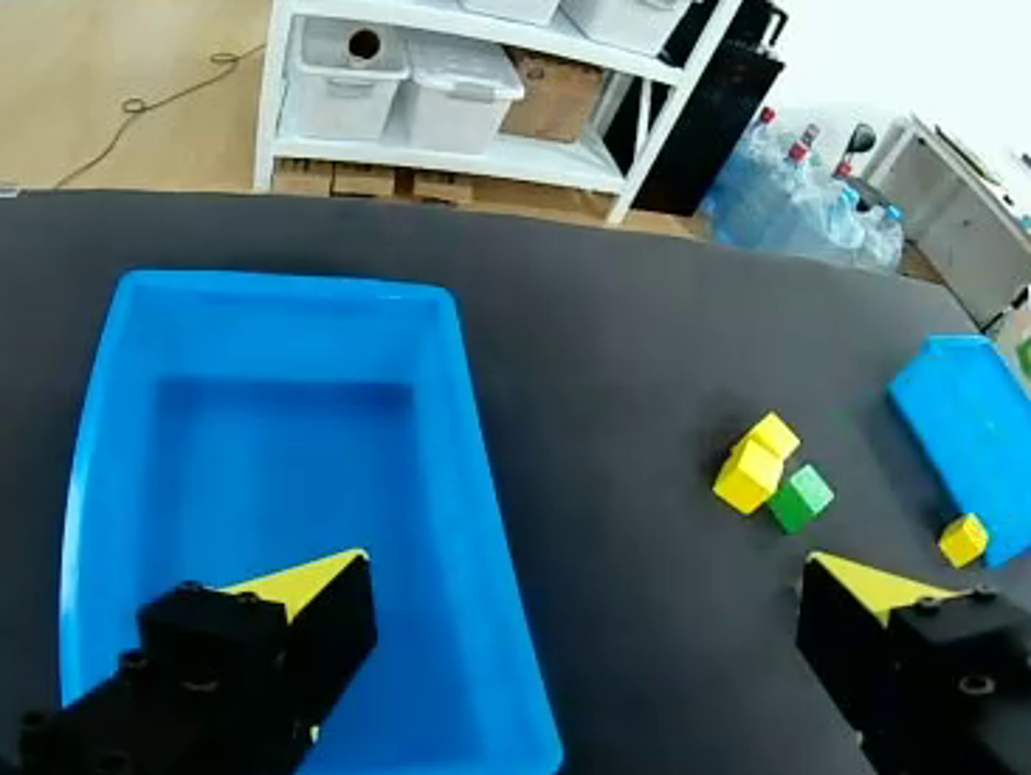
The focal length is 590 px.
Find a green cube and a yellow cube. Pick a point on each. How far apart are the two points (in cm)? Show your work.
Green cube: at (804, 494), depth ≈ 35.8 cm
Yellow cube: at (747, 480), depth ≈ 35.3 cm
Difference in the image plane ≈ 4.3 cm
Depth difference = 35.8 − 35.3 = 0.5 cm
Straight-line distance = √(difference in the image plane² + depth difference²) = √(4.3² + 0.5²) = 4.3 cm
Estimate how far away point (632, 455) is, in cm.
36.3
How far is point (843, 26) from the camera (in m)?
2.010
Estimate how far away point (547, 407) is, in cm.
36.1
